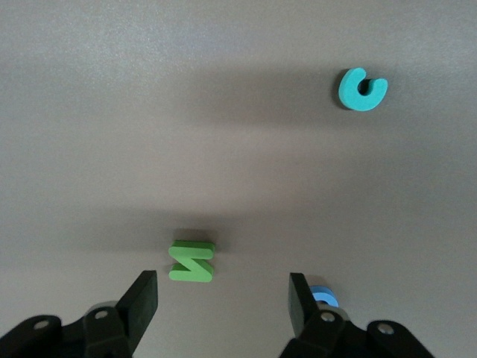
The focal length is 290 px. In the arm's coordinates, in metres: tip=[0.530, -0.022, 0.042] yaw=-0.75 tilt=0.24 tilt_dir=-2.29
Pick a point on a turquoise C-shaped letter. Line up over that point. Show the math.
Turquoise C-shaped letter: at (360, 102)
Going straight down, the gripper lands at: (225, 245)
Gap right in the image ≈ 0.082 m
Gap up in the image ≈ 0.100 m
Image right, in the arm's axes = (cos(yaw), sin(yaw)) = (cos(-0.75), sin(-0.75)) = (0.732, -0.682)
Image up, in the arm's axes = (-sin(yaw), cos(yaw)) = (0.682, 0.732)
Move = gap right × image right + gap up × image up = 0.082 × (0.732, -0.682) + 0.100 × (0.682, 0.732) = (0.128, 0.017) m
Goal = tip + move = (0.530, -0.022) + (0.128, 0.017) = (0.658, -0.005) m
Distance to move = √(0.128² + 0.017²) = 0.129 m
Lined up to begin with (within 0.02 m)? 0.129 ≥ 0.02, so no
